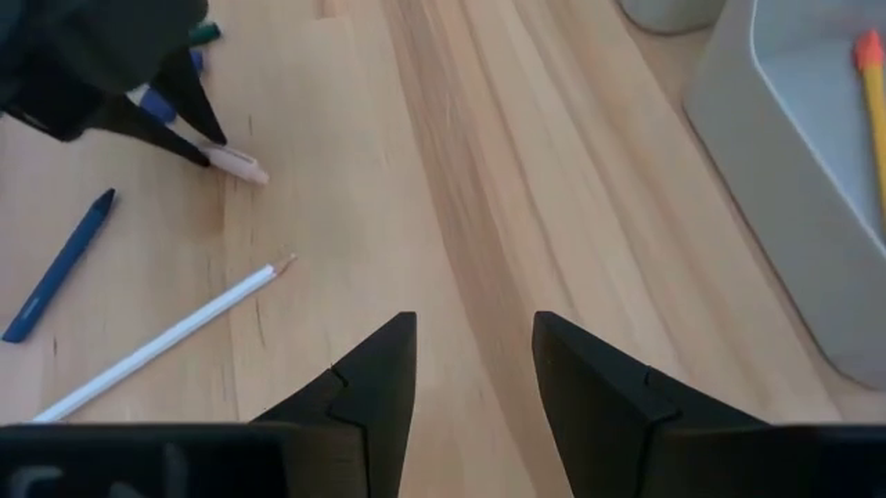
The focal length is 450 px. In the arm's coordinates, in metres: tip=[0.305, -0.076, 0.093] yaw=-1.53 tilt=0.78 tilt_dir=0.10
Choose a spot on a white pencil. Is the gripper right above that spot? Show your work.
White pencil: at (256, 281)
Spot straight below the gripper: (477, 385)
Error right in the image: about -0.108 m
Error up in the image: about 0.050 m
Image right, in the arm's axes = (cos(yaw), sin(yaw)) = (cos(-1.53), sin(-1.53)) = (0.041, -0.999)
Image up, in the arm's axes = (-sin(yaw), cos(yaw)) = (0.999, 0.041)
Move = error right * image right + error up * image up = -0.108 * (0.041, -0.999) + 0.050 * (0.999, 0.041) = (0.046, 0.110) m
New position = tip + move = (0.305, -0.076) + (0.046, 0.110) = (0.351, 0.034) m
Distance to move = sqrt(0.046^2 + 0.110^2) = 0.119 m
Lined up (within 0.02 m)? 0.119 >= 0.02, so no
